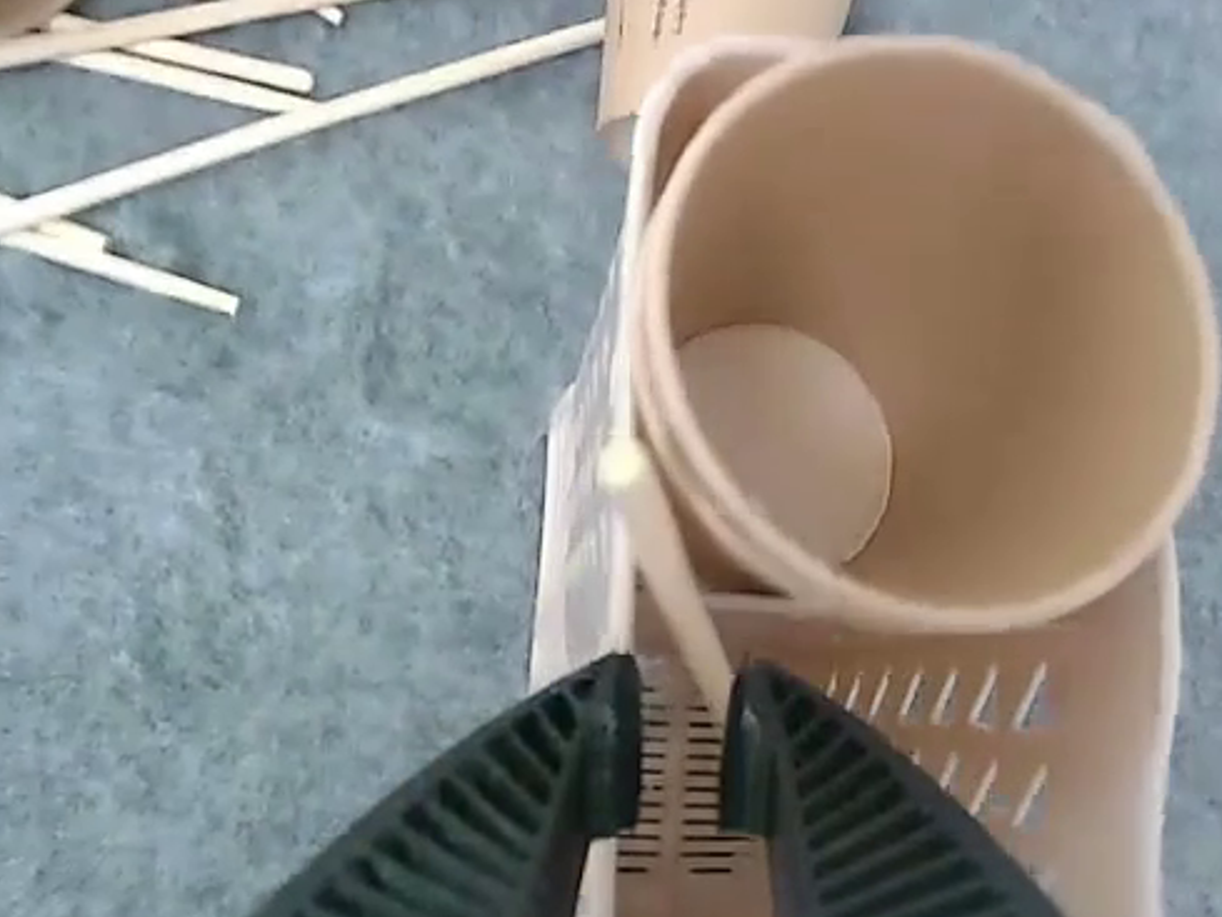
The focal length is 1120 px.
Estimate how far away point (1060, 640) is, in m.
0.174
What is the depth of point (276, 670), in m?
0.269
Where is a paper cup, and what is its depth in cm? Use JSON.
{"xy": [1023, 341], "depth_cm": 18.1}
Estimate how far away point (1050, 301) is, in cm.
17.3
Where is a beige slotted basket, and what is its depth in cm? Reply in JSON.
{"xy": [1063, 708], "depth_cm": 17.2}
